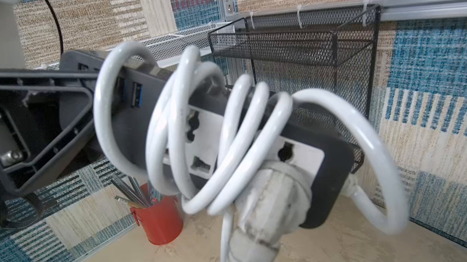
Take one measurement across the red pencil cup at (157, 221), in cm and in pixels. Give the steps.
Physical span ≈ 8.7 cm
Edges: (142, 227), (179, 215)
Apparent span = √((179 − 142)² + (227 − 215)²) = 39 px
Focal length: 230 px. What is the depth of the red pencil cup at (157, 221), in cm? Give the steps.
Distance from the camera = focal length × physical span / apparent span = 230 × 8.7 / 39 = 51.3 cm
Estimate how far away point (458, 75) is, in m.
0.361
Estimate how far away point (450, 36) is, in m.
0.349
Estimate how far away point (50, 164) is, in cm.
13.2
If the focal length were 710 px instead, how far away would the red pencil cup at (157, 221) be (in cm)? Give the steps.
Distance from the camera = focal length × physical span / apparent span = 710 × 8.7 / 39 = 158.4 cm
